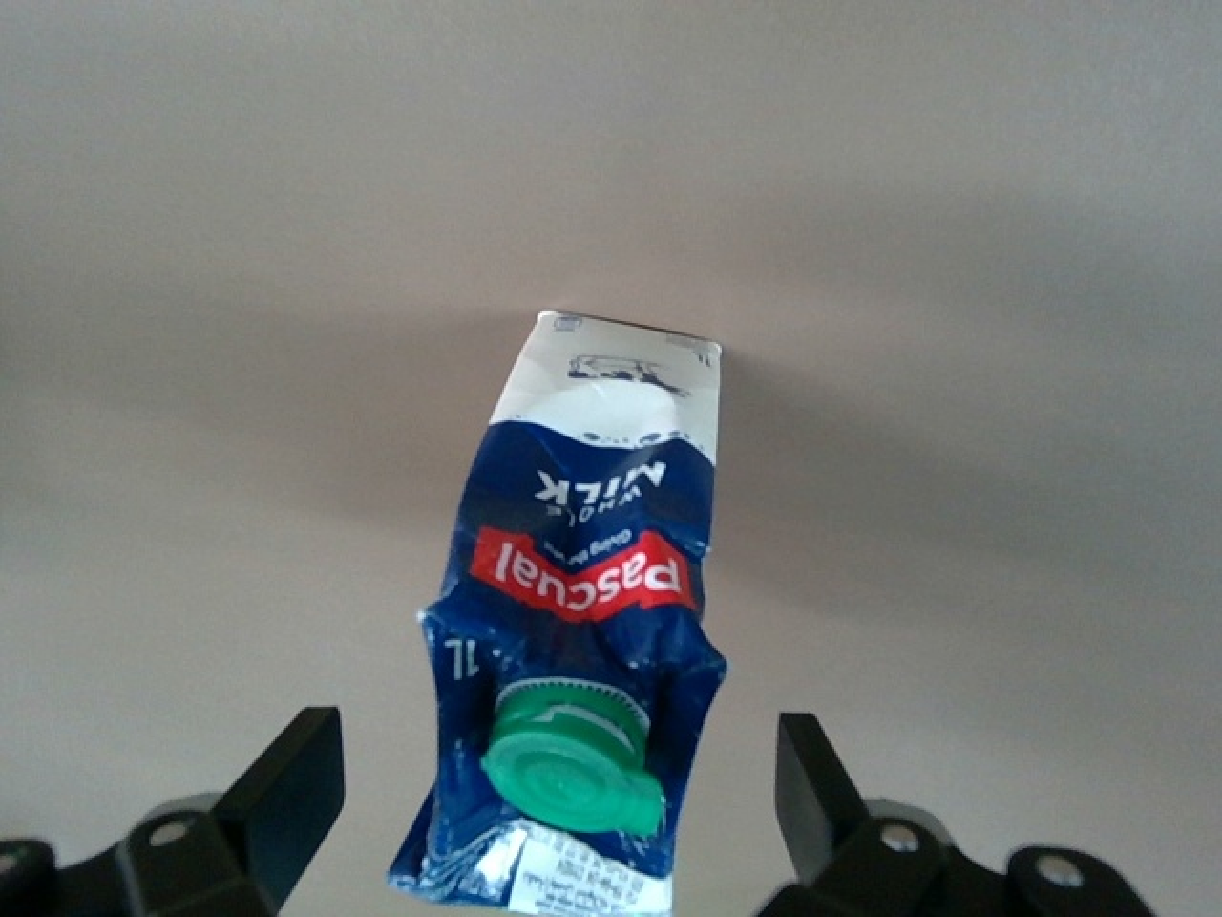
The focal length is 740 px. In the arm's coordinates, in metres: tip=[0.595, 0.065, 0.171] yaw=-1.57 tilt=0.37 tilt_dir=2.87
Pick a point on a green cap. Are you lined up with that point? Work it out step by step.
Green cap: pixel (566, 753)
Where the gripper would land: (567, 730)
Error right in the picture ≈ 0.003 m
Error up in the picture ≈ 0.014 m (as if seen from straight overhead; perspective puts the point's pixel below the landing spot)
Picture right, in the arm's axes = (cos(yaw), sin(yaw)) = (cos(-1.57), sin(-1.57)) = (0.001, -1.000)
Picture up, in the arm's axes = (-sin(yaw), cos(yaw)) = (1.000, 0.001)
Move = error right · picture right + error up · picture up = 0.003 · (0.001, -1.000) + 0.014 · (1.000, 0.001) = (0.014, -0.003) m
New position = tip + move = (0.595, 0.065) + (0.014, -0.003) = (0.609, 0.062) m
Length of the move = √(0.014² + (-0.003)²) = 0.014 m
Lined up (within 0.02 m)? 0.014 < 0.02, so yes
